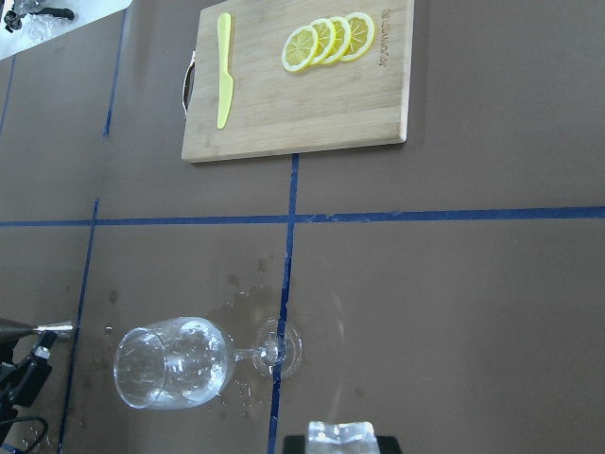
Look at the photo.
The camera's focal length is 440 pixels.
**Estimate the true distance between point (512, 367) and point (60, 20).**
I get 1269mm.

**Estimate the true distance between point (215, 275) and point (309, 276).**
I get 146mm.

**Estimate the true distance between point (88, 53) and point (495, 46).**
I get 750mm.

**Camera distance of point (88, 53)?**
Roughly 847mm from the viewpoint.

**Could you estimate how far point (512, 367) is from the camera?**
Estimated at 389mm.

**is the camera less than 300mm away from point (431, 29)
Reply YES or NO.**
NO

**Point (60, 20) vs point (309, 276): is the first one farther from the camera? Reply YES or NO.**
YES

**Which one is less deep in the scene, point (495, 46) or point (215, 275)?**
Point (495, 46).

